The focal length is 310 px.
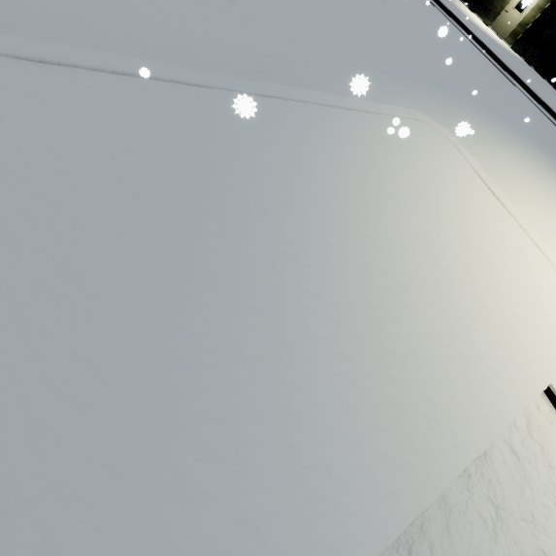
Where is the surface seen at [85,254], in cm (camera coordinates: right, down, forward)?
(-144, -18, 237)

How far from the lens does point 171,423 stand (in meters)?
2.06

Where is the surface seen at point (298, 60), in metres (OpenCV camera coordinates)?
(0.42, -4.38, 6.12)

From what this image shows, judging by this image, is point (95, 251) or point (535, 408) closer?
point (95, 251)

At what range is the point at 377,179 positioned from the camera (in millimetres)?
4548

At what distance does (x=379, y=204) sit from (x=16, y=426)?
419 cm

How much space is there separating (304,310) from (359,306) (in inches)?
26.3

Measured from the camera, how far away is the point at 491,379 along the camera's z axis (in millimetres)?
3382

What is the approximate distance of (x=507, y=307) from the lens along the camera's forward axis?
4.21m

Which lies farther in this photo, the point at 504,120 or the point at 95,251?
the point at 504,120

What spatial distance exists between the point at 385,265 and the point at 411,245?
0.73 m

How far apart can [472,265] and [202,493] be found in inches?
170

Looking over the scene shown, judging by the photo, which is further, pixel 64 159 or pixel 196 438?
pixel 64 159

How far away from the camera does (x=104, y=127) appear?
304cm

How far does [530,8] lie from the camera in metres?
18.2

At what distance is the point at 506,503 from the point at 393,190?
381 centimetres

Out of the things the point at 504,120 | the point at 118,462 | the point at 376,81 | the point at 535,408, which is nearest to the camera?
the point at 118,462

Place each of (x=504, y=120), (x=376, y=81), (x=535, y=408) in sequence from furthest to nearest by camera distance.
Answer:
(x=504, y=120)
(x=376, y=81)
(x=535, y=408)

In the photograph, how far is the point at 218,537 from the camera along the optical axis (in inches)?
74.0

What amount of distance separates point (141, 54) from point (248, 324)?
4.17m

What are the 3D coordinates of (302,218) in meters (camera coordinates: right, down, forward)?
(0.28, -0.67, 3.49)

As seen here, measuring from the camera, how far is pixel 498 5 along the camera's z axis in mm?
19465

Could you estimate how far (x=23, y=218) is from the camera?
2.33 metres
